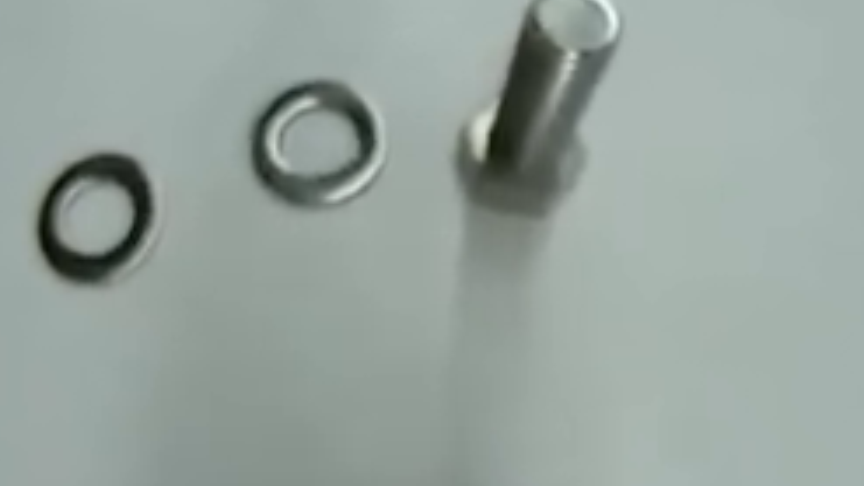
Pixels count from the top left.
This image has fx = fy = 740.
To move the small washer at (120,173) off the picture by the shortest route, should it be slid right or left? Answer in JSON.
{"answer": "left"}

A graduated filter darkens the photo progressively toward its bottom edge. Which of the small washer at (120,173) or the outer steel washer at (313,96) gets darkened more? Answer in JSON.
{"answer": "the small washer"}

